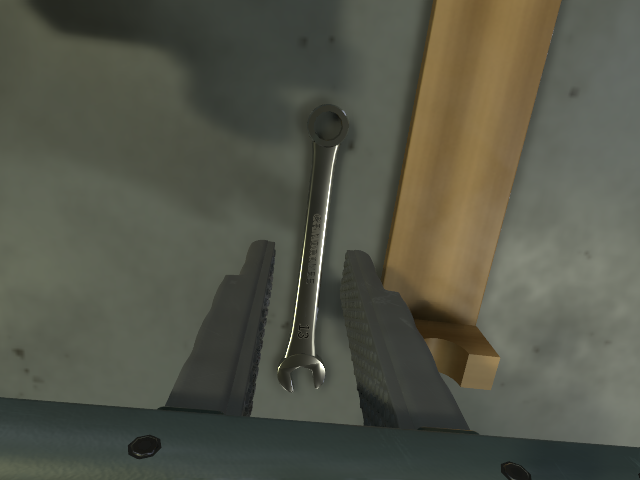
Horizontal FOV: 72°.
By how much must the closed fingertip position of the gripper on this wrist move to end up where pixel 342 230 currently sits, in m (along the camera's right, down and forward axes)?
(0.018, -0.019, 0.040)

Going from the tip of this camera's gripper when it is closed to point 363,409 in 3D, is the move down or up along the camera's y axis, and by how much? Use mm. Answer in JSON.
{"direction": "down", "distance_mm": 36}

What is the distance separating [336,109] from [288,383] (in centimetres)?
16.5

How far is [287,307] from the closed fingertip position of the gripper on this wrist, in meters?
0.061

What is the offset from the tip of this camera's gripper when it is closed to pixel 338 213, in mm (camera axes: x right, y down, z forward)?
(16, -29, 37)

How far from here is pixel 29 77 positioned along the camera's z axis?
8.68 inches

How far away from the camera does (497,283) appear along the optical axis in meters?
0.260

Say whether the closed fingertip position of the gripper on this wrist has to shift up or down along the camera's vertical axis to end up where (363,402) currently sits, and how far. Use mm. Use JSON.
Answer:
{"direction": "down", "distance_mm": 35}

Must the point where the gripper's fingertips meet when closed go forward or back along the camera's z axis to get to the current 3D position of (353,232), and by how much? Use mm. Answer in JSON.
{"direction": "forward", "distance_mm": 41}

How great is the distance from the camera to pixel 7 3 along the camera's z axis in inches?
8.29

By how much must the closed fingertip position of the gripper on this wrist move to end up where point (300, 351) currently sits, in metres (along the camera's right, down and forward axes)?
(-0.006, 0.054, 0.056)

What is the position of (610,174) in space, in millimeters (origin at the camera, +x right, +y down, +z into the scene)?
(161, -36, 243)

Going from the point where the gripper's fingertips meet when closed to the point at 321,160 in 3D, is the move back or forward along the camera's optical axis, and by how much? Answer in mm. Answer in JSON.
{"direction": "forward", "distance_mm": 22}

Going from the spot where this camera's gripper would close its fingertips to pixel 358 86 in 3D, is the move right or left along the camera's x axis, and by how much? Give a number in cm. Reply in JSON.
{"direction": "right", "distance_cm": 2.5}

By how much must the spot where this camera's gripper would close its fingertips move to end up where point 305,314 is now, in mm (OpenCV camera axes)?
(-3, 30, 49)

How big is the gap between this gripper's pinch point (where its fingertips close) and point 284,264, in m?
0.048

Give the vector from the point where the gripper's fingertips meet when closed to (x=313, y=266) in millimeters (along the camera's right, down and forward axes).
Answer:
(2, 1, 40)

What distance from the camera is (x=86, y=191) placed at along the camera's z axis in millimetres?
238
